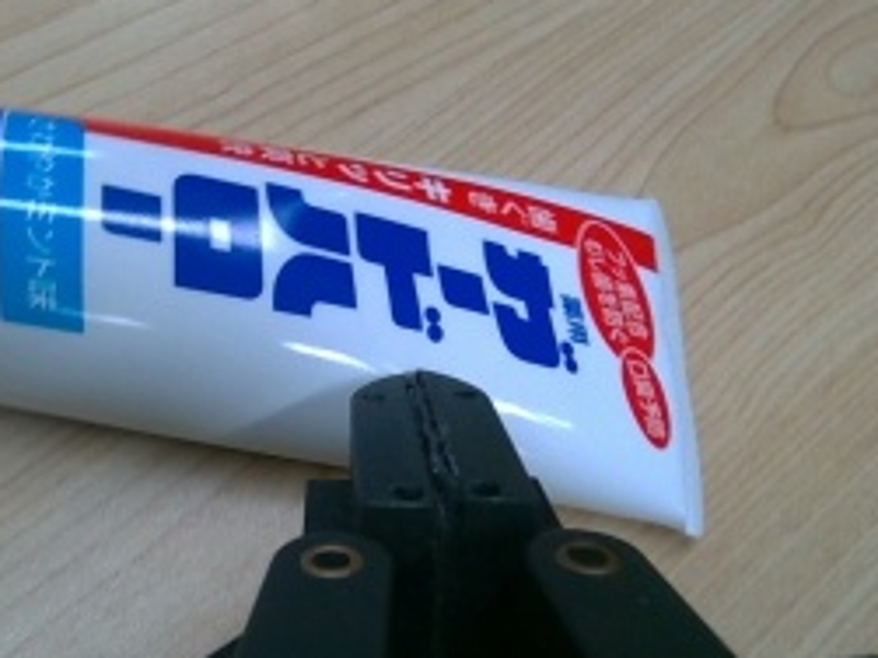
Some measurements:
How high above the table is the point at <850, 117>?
Measured up from the table, the point at <850, 117> is at 0.0 cm.
